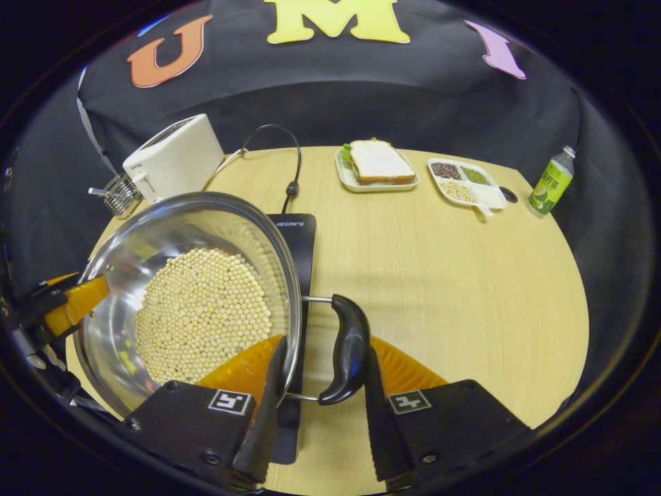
Which lies at a shorter distance from the camera: the spot at pixel (405, 164) or the light wood-grain tabletop @ (461, 275)?
Answer:
The nearer one is the light wood-grain tabletop @ (461, 275).
Compared with the spot at pixel (374, 142), is the spot at pixel (239, 377) closer to the camera?
Answer:
yep
Check whether the spot at pixel (188, 156) lies at a greater depth than the spot at pixel (447, 285).
Answer:
yep
What's the camera's distance to the white rectangular plate @ (376, 189)?
Answer:
I'd say 37 cm.
Determine whether the spot at pixel (266, 163) is positioned farther from the camera than the spot at pixel (371, 376).
Answer:
yep
